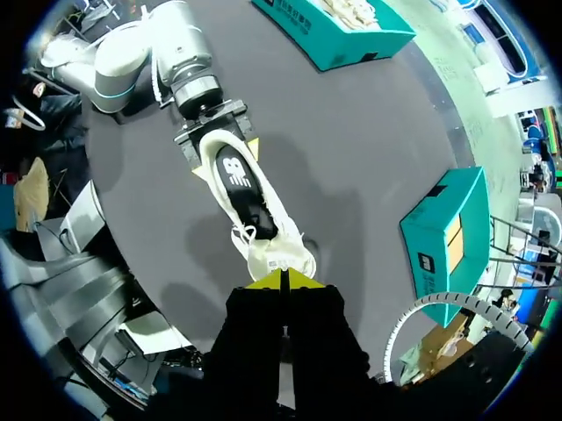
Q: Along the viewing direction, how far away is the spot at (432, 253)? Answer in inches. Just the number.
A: 11.9
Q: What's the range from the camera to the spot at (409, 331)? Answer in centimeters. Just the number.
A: 43.8
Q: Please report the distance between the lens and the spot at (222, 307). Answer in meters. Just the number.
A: 0.343
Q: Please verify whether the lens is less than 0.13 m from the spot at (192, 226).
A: Nope.
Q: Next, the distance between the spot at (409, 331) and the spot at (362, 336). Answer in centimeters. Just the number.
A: 24.8
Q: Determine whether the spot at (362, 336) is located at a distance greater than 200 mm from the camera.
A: Yep.
